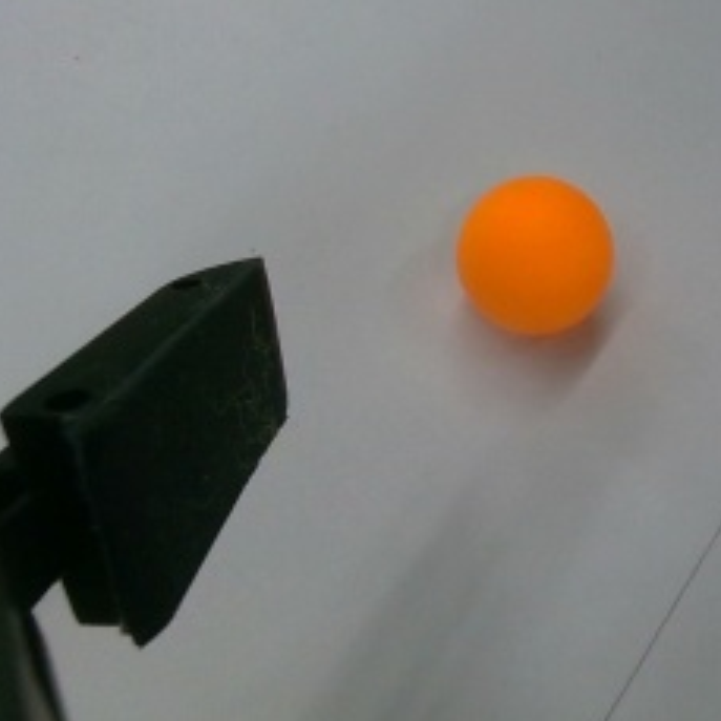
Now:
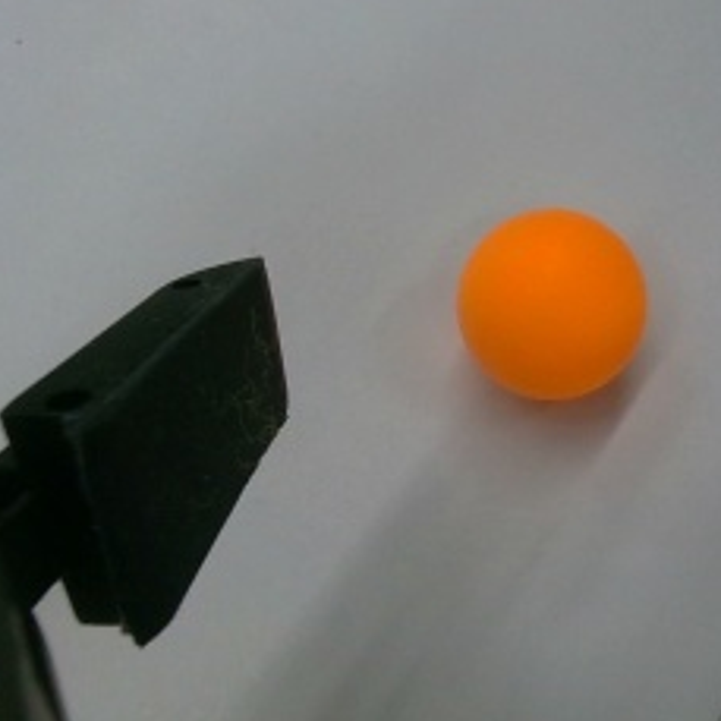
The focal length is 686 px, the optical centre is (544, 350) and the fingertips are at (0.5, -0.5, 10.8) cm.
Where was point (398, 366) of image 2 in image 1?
[406, 318]
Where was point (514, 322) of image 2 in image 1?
[505, 265]
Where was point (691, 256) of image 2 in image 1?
[656, 224]
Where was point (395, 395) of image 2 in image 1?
[404, 341]
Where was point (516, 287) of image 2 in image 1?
[506, 236]
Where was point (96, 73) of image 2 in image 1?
[139, 84]
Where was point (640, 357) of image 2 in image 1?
[613, 300]
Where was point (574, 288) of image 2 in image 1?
[553, 236]
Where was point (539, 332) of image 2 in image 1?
[526, 271]
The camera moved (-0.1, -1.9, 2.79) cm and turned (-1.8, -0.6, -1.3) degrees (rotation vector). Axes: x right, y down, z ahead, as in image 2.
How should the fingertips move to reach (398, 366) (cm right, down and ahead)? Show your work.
In image 1: (406, 318)
Lens distortion: small
With the camera's turn undone = (406, 318) rotated by (1.8, 0.6, 1.3) degrees = (414, 293)
Disparity in y = 293 - 366 = -73 px
Pixels from centre = 293 - 350 = -57 px
Depth = (focal length × move down - pixels from centre × move ahead) / disparity = (686 × (-1.9) - (-57) × 2.79) / (-73) = (-1303.4 - (-159.03)) / (-73) = -1144.37 / (-73) = 15.7 cm
Right of the camera = (x - centre x) × depth / focal length = (398 - 544) × 15.7 / 686 = -3.3 cm
Down from the camera = (y - centre y) × depth / focal length = (366 - 350) × 15.7 / 686 = 0.4 cm
Offset = (right, down, depth) - fingertips = (-3.3, 0.4, 15.7) - (0.5, -0.5, 10.8) = (-3.8, 0.9, 4.9) cm
Between the fingers? no
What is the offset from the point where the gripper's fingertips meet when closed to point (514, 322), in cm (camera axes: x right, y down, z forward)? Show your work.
In image 1: (505, 265)
Lens distortion: small
With the camera's turn undone = (505, 265) rotated by (1.8, 0.6, 1.3) degrees = (514, 242)
Disparity in y = 242 - 322 = -80 px
Pixels from centre = 242 - 350 = -108 px
Depth = (focal length × move down - pixels from centre × move ahead) / disparity = (686 × (-1.9) - (-108) × 2.79) / (-80) = (-1303.4 - (-301.32)) / (-80) = -1002.08 / (-80) = 12.5 cm
Right of the camera = (x - centre x) × depth / focal length = (514 - 544) × 12.5 / 686 = -0.5 cm
Down from the camera = (y - centre y) × depth / focal length = (322 - 350) × 12.5 / 686 = -0.5 cm
Offset = (right, down, depth) - fingertips = (-0.5, -0.5, 12.5) - (0.5, -0.5, 10.8) = (-1.0, 0.0, 1.7) cm
Between the fingers? no
